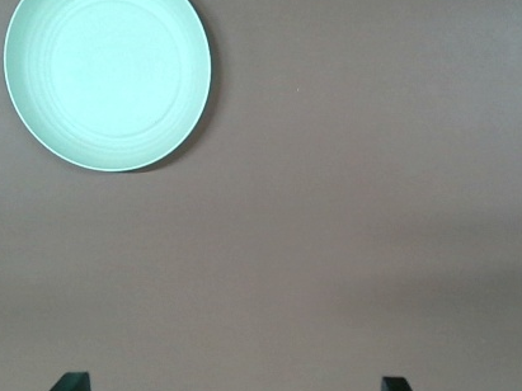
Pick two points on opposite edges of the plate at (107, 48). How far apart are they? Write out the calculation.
Actual span ≈ 22.6 cm
Edges: (4, 64), (210, 64)
Span in the image = 210 - 4 = 206 px
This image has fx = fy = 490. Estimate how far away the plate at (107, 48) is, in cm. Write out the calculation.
Depth = focal length × actual span / span in the image = 490 × 22.6 / 206 = 53.8 cm
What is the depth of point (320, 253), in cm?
58.7
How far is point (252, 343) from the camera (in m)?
0.61
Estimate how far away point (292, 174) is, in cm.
57.3
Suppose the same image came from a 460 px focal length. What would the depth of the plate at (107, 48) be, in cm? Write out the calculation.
Depth = focal length × actual span / span in the image = 460 × 22.6 / 206 = 50.5 cm
